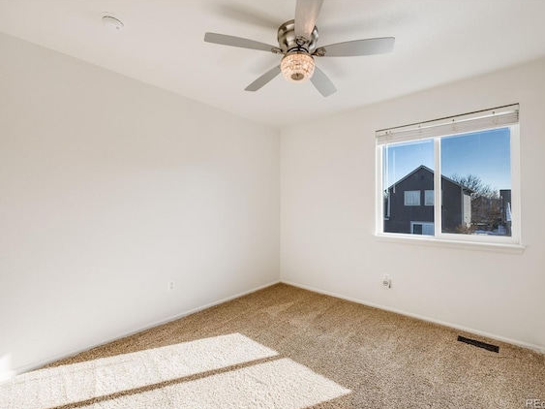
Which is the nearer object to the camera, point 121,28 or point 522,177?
point 121,28

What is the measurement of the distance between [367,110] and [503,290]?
2246 millimetres

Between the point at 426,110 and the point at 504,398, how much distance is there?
2441mm

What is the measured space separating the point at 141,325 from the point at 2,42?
2.49m

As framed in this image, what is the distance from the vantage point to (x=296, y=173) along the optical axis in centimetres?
381

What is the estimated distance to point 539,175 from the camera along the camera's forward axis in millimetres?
2058

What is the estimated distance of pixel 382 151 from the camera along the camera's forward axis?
3075 mm

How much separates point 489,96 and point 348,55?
158 cm

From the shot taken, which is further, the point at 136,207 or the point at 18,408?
the point at 136,207

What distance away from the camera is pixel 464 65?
2145 millimetres

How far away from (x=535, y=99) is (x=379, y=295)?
2.32 metres

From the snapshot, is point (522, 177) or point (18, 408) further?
point (522, 177)

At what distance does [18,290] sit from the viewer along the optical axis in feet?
6.24

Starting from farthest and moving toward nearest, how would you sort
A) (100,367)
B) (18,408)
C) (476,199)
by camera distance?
(476,199)
(100,367)
(18,408)

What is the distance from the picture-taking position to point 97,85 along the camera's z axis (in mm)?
2259

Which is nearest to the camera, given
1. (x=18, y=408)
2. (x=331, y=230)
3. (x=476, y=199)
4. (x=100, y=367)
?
(x=18, y=408)

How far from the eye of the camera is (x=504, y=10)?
5.03 ft

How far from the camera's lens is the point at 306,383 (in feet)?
5.81

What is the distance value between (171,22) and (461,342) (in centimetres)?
338

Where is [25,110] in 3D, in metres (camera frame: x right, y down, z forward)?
(-1.81, -0.69, 1.94)

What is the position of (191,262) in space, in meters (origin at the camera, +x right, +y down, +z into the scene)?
(-0.91, 0.65, 2.92)

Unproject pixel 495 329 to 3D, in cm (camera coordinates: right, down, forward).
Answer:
(200, 112, 227)

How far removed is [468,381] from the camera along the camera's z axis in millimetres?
1747
